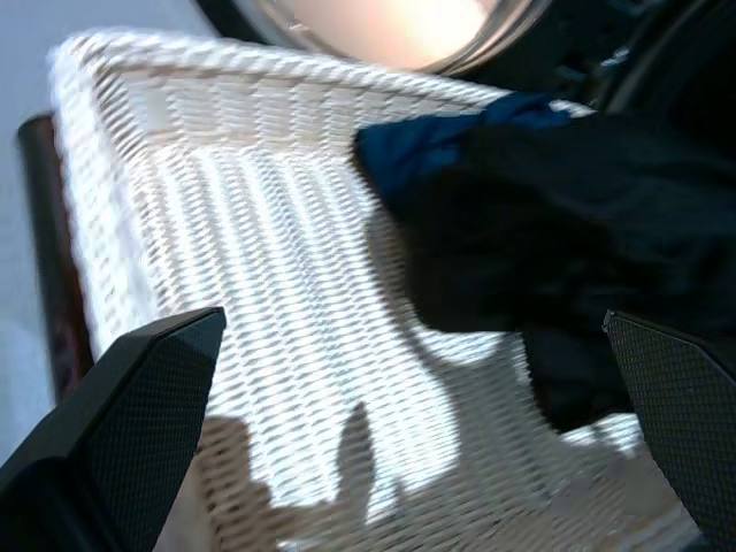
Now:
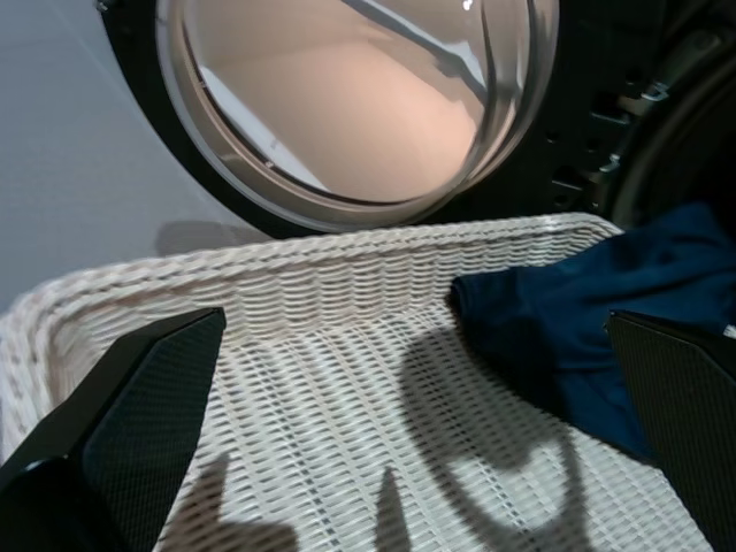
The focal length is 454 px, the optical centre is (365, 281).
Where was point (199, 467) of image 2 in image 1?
[209, 232]
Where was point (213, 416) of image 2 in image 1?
[224, 198]
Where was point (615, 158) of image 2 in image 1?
[623, 52]
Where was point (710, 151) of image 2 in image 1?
[710, 56]
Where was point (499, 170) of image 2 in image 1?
[512, 46]
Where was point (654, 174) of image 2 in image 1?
[654, 76]
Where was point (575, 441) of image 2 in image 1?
hidden
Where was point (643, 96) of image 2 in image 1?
out of view
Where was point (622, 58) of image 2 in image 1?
out of view
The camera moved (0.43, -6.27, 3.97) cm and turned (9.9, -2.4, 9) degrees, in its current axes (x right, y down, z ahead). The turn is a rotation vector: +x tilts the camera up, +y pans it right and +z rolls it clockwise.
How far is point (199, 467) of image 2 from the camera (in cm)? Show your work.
In image 1: (209, 232)
Lens distortion: small
With the camera's turn undone = (209, 232) rotated by (-9.9, 2.4, -9) degrees = (230, 334)
Shift in y = 334 - 467 = -133 px
Pixels from centre = 334 - 281 = 53 px
Depth = (focal length * move down - pixels from centre * move ahead) / shift = (454 * (-6.27) - 53 * 3.97) / (-133) = (-2846.58 - 210.41) / (-133) = -3056.99 / (-133) = 23.0 cm
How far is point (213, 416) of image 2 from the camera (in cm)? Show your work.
In image 1: (224, 198)
Lens distortion: small
With the camera's turn undone = (224, 198) rotated by (-9.9, 2.4, -9) degrees = (241, 298)
Shift in y = 298 - 416 = -118 px
Pixels from centre = 298 - 281 = 17 px
Depth = (focal length * move down - pixels from centre * move ahead) / shift = (454 * (-6.27) - 17 * 3.97) / (-118) = (-2846.58 - 67.49) / (-118) = -2914.07 / (-118) = 24.7 cm
